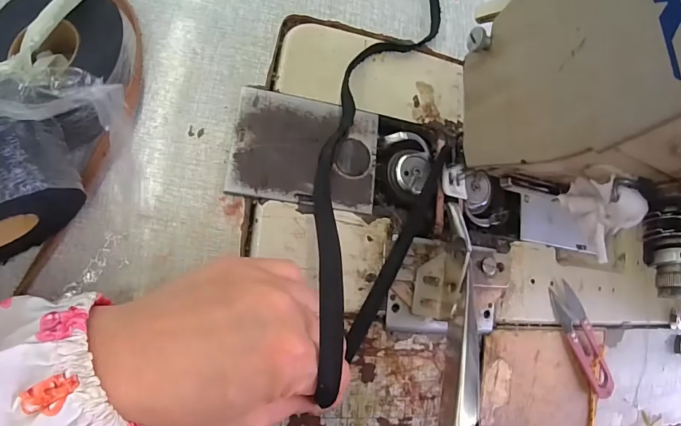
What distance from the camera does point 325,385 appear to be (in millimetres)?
165

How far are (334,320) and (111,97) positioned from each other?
115mm

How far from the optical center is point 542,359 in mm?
280

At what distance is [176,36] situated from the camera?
0.790 ft

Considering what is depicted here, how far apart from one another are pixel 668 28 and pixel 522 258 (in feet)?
0.70

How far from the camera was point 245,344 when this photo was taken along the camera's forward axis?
15.2cm

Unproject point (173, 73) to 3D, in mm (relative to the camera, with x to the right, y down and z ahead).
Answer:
(-96, -81, 237)

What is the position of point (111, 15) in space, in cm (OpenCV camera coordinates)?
(-11.7, -10.2, 19.1)

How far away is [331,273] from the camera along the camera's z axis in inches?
7.14

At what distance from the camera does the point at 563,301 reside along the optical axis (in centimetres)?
29.0

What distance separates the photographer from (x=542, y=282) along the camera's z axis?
0.952 ft

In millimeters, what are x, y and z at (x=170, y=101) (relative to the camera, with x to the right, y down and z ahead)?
(-96, -64, 235)

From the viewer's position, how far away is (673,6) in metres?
0.09

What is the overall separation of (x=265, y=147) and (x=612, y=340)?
1.016ft

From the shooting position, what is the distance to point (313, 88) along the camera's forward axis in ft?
0.85
